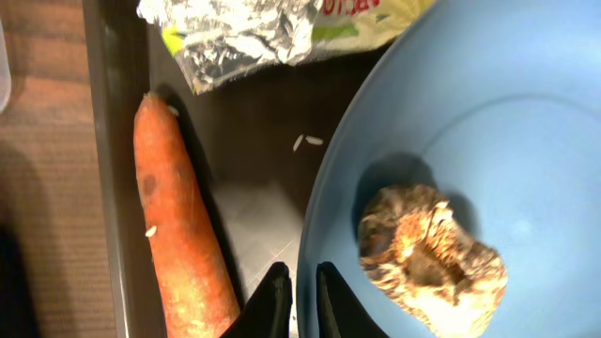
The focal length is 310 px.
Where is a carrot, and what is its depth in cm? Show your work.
Pixel: (201, 310)
Endpoints: (146, 223), (205, 210)
Span in the image = √((205 - 146)² + (223 - 210)²) = 60 px
True span ≈ 2.1 cm
Distance = focal length × true span / span in the image = 310 × 2.1 / 60 = 10.8 cm
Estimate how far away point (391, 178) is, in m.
0.116
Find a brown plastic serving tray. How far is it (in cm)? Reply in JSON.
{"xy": [247, 118], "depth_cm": 12.2}
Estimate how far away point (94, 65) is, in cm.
11.5
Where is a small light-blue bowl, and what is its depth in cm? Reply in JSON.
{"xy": [472, 118], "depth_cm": 11.7}
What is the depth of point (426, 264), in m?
0.101
